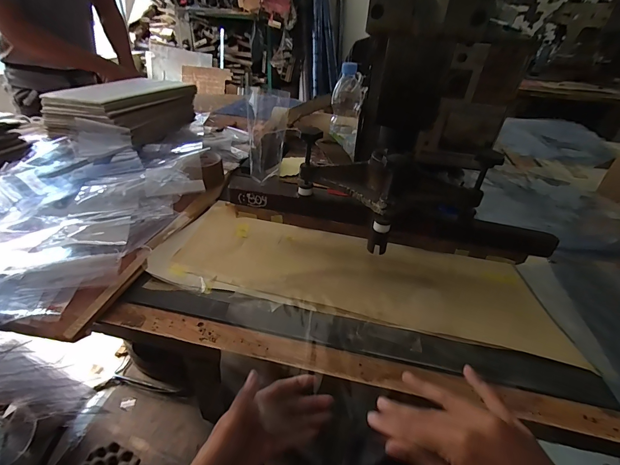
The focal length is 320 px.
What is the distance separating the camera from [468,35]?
31.7 cm

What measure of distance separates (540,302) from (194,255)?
513mm

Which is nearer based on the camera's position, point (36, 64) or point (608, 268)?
point (608, 268)

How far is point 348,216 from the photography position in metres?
0.505

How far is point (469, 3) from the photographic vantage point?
30.1 cm

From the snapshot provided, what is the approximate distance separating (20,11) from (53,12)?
0.090m

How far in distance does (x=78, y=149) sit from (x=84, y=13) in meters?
0.834

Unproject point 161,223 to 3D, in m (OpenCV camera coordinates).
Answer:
(-0.248, -0.015, 0.529)

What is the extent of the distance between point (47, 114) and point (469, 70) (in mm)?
994

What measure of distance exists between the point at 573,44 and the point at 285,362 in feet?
9.132

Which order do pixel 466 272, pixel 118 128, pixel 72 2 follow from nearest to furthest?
1. pixel 466 272
2. pixel 118 128
3. pixel 72 2

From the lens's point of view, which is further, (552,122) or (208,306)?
(552,122)

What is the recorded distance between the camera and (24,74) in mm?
1133

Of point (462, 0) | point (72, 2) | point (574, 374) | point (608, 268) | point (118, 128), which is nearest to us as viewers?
point (462, 0)

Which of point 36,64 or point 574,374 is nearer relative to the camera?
point 574,374

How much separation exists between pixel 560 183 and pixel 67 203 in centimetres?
110.9

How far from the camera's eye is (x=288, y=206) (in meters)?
0.507

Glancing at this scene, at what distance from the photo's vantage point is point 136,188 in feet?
1.901

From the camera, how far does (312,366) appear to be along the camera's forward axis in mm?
360

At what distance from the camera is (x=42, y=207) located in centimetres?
53.3

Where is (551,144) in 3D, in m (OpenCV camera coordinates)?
(0.769, -0.280, 1.012)

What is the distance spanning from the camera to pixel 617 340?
39.7 cm

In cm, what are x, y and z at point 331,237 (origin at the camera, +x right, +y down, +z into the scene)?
(3.6, 0.8, 54.6)
